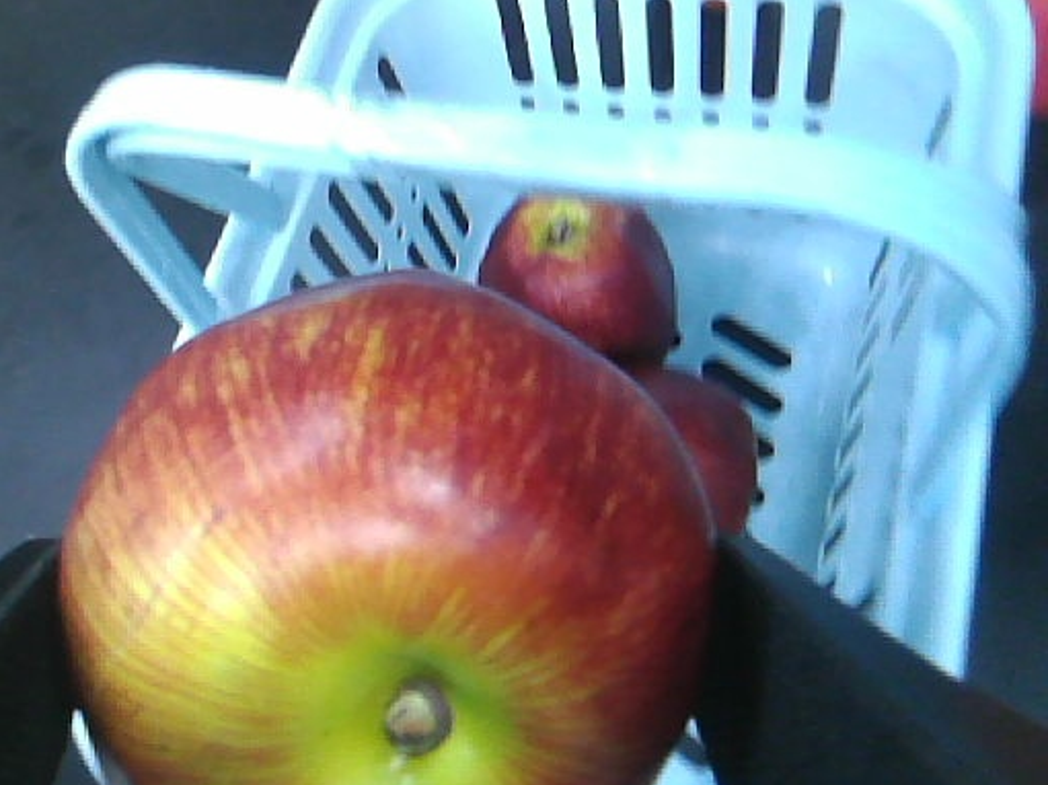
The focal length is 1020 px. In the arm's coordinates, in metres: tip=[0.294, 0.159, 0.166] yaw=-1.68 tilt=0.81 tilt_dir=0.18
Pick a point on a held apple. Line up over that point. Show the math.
Held apple: at (391, 586)
Where the gripper would land: (385, 616)
Gap right in the image ≈ 0.007 m
Gap up in the image ≈ -0.001 m
Image right, in the arm's axes = (cos(yaw), sin(yaw)) = (cos(-1.68), sin(-1.68)) = (-0.109, -0.994)
Image up, in the arm's axes = (-sin(yaw), cos(yaw)) = (0.994, -0.109)
Move = gap right × image right + gap up × image up = 0.007 × (-0.109, -0.994) + (-0.001) × (0.994, -0.109) = (-0.002, -0.007) m
Target = tip + move = (0.294, 0.159) + (-0.002, -0.007) = (0.292, 0.152) m
Distance to move = √((-0.002)² + (-0.007)²) = 0.007 m
Lined up before the move (within 0.02 m)? 0.007 < 0.02, so yes
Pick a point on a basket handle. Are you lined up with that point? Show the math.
Basket handle: at (555, 144)
Where the gripper would land: (385, 616)
Gap right in the image ≈ 0.021 m
Gap up in the image ≈ 0.081 m
Image right, in the arm's axes = (cos(yaw), sin(yaw)) = (cos(-1.68), sin(-1.68)) = (-0.109, -0.994)
Image up, in the arm's axes = (-sin(yaw), cos(yaw)) = (0.994, -0.109)
Move = gap right × image right + gap up × image up = 0.021 × (-0.109, -0.994) + 0.081 × (0.994, -0.109) = (0.078, -0.030) m
Target = tip + move = (0.294, 0.159) + (0.078, -0.030) = (0.372, 0.129) m
Distance to move = √(0.078² + (-0.030)²) = 0.084 m
Lined up (within 0.02 m)? 0.084 ≥ 0.02, so no
